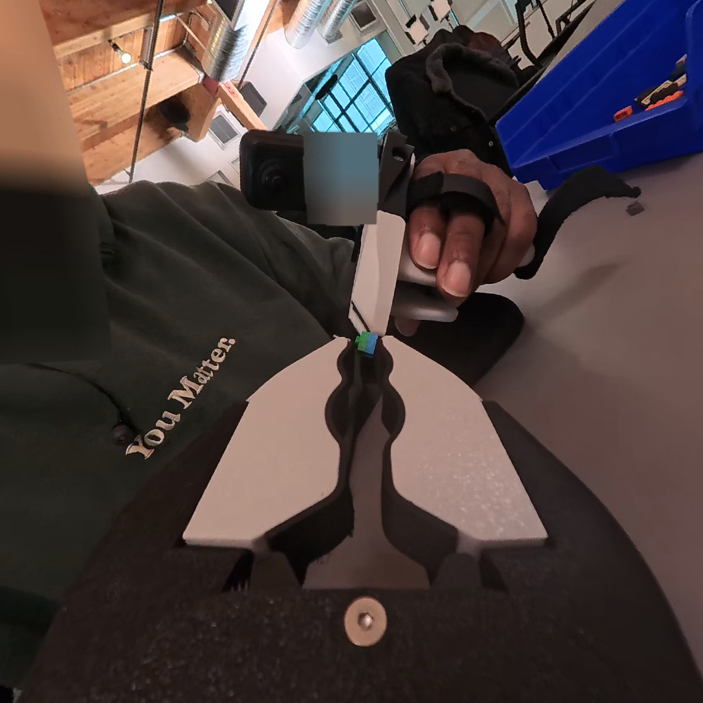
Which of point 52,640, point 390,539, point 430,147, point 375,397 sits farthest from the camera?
point 430,147

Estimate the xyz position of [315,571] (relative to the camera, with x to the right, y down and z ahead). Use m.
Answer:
(-0.026, 0.155, 0.252)

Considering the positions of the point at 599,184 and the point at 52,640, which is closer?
the point at 52,640

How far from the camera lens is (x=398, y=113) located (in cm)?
120.5

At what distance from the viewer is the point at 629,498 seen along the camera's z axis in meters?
0.15

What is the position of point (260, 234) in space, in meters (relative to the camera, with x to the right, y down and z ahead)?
(-0.097, -0.124, 0.398)

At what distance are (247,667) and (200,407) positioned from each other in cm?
24.2

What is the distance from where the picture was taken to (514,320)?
0.29m

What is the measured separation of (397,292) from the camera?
0.20 meters

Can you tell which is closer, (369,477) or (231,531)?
(231,531)

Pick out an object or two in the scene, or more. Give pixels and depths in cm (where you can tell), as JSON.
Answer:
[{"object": "blue bin", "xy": [683, 71]}, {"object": "grey table", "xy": [636, 401], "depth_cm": 18.1}]

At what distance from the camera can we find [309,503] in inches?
2.70

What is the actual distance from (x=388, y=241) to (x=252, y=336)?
203mm

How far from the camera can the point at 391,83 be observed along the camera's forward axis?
1.18m

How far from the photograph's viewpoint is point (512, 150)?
0.45m

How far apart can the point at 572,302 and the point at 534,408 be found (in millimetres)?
102

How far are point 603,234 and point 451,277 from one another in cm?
23.7

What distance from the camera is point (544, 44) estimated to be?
4.28 m
